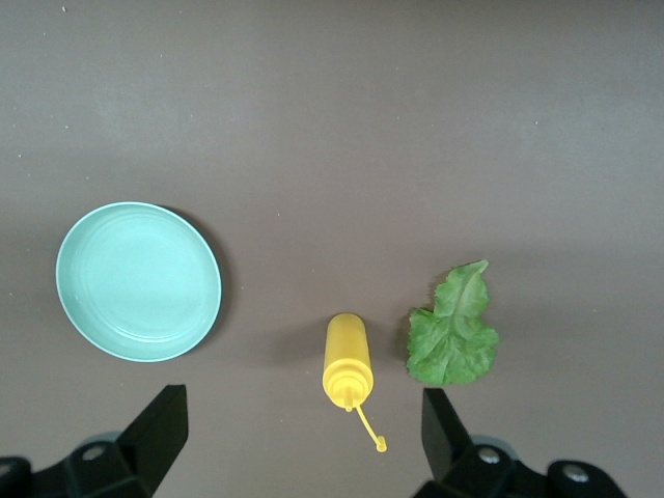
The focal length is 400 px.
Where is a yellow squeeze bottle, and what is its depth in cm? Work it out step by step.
Position in the image: (347, 372)
Edge pixels: (323, 389), (372, 380)
Size in pixels = sqrt((372 - 323)^2 + (389 - 380)^2) = 50 px
Real size: about 4.6 cm
Depth = focal length * real size / size in pixels = 400 * 4.6 / 50 = 36.8 cm
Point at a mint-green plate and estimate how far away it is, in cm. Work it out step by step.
Position in the image: (139, 279)
Edge pixels: (56, 282), (220, 282)
Size in pixels = 220 - 56 = 164 px
Real size: about 19.8 cm
Depth = focal length * real size / size in pixels = 400 * 19.8 / 164 = 48.3 cm
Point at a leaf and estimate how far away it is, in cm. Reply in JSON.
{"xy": [450, 342], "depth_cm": 49.9}
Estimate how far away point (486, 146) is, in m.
0.461
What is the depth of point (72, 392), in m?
0.534
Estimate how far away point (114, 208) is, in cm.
46.2
